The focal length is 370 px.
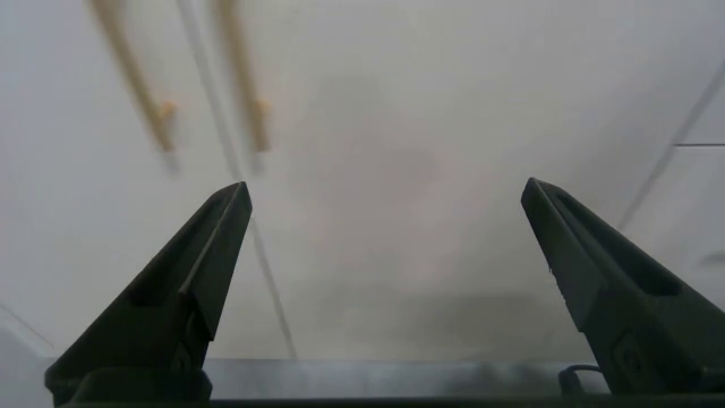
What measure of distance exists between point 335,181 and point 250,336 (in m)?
0.369

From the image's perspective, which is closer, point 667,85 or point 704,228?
point 667,85

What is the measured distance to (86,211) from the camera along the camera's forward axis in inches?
15.50

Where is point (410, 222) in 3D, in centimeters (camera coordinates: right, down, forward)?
(5.4, 1.5, 40.2)

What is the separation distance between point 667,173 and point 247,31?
396 mm

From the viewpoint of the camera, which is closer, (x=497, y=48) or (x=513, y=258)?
(x=497, y=48)

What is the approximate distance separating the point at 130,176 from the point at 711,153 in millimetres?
545

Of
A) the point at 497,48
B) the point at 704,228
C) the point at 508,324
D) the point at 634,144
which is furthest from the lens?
the point at 508,324

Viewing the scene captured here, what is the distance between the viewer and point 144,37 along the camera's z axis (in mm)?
263

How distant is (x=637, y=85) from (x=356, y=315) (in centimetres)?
42.9

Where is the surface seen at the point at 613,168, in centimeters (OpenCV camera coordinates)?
(23.9, -3.9, 34.6)

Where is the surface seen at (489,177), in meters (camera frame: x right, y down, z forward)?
(0.124, -0.030, 0.355)

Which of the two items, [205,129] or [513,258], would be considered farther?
[513,258]

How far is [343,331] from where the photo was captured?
585 mm

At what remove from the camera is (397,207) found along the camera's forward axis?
386 millimetres

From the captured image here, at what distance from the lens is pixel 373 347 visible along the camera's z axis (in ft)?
2.057

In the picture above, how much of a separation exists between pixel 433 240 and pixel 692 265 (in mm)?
333

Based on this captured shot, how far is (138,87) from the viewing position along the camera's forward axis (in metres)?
0.291

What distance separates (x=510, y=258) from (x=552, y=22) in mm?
276

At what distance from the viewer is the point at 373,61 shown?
0.275 metres

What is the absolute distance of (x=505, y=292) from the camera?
501 mm

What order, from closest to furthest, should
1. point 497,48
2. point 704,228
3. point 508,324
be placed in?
point 497,48 → point 704,228 → point 508,324

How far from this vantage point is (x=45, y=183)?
0.365m
